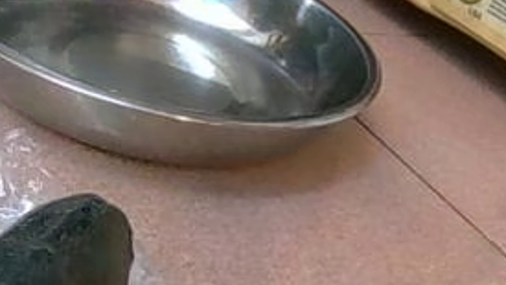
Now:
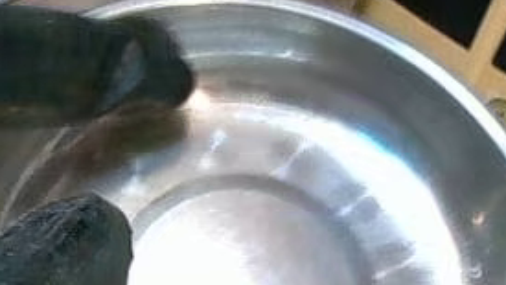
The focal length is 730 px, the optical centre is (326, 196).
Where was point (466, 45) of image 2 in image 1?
out of view
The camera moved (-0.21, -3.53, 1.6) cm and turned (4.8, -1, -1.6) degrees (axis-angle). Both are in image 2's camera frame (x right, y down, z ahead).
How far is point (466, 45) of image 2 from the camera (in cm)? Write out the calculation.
Same point in image 1: out of view, so can't triangulate
Estimated depth ≈ 36.5 cm
